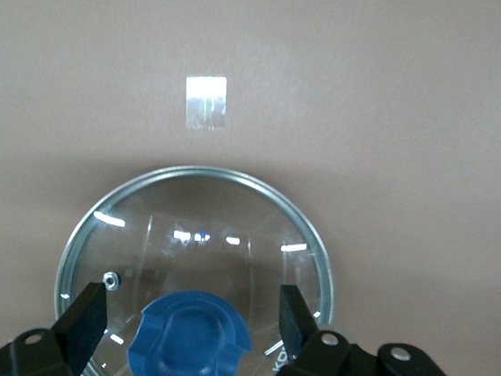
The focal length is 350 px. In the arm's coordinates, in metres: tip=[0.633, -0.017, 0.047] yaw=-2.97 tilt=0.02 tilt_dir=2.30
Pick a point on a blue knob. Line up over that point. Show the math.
Blue knob: pixel (189, 336)
Going straight down, the gripper lands at: (193, 292)
Gap right in the picture ≈ -0.002 m
Gap up in the picture ≈ -0.022 m
Picture right, in the arm's axes = (cos(yaw), sin(yaw)) = (cos(-2.97), sin(-2.97)) = (-0.985, -0.171)
Picture up, in the arm's axes = (-sin(yaw), cos(yaw)) = (0.171, -0.985)
Move = gap right × picture right + gap up × picture up = -0.002 × (-0.985, -0.171) + (-0.022) × (0.171, -0.985) = (-0.002, 0.022) m
Goal = tip + move = (0.633, -0.017) + (-0.002, 0.022) = (0.631, 0.005) m
Distance to move = √((-0.002)² + 0.022²) = 0.022 m
Lined up before moving (within 0.02 m)? 0.022 ≥ 0.02, so no
